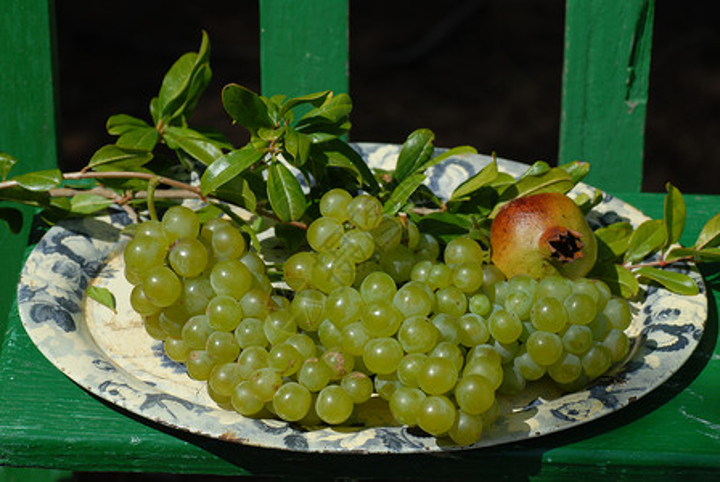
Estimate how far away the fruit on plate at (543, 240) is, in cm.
111.1
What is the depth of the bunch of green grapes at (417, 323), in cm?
103.5
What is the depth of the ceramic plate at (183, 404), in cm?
105.9
